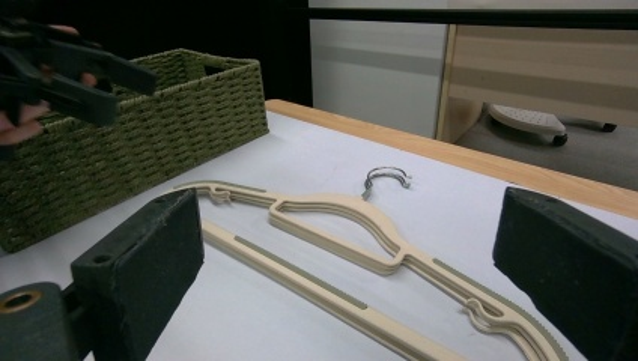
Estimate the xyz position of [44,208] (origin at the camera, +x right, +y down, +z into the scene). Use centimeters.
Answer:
(-30.5, 3.1, 36.1)

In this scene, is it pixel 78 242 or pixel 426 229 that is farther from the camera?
pixel 78 242

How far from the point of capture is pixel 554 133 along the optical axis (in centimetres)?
159.5

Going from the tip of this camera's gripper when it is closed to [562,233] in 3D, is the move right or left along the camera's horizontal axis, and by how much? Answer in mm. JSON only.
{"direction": "right", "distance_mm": 45}

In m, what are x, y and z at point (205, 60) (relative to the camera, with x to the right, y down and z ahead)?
(-0.209, -0.221, 0.603)

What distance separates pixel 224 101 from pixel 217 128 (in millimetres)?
42

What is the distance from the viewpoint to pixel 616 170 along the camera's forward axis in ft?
4.642

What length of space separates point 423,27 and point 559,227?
4.904 feet

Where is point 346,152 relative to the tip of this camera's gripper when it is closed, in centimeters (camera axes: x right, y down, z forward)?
(3.3, -4.7, 37.6)

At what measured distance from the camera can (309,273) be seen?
0.984ft

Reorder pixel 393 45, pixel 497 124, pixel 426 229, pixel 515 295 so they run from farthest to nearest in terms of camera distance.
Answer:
pixel 497 124 → pixel 393 45 → pixel 426 229 → pixel 515 295

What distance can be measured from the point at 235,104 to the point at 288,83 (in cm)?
98.3

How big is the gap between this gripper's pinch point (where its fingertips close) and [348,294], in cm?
19.0

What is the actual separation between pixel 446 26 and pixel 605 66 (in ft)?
1.812

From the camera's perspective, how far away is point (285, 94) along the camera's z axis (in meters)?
1.454

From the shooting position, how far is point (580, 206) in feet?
1.154

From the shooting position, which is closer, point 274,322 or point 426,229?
point 274,322

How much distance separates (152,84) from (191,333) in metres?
0.226

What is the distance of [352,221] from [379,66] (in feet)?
4.449

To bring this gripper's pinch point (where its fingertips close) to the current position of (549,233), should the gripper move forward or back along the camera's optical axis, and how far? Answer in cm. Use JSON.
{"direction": "back", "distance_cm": 3.7}

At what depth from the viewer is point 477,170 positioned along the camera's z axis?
457mm

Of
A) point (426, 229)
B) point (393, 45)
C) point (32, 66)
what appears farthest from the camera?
point (393, 45)

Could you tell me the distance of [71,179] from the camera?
1.221ft

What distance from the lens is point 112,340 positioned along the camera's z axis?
0.198 ft

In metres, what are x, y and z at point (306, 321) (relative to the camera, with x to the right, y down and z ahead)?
(-0.010, 0.112, 0.260)

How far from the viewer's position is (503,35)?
1227 millimetres
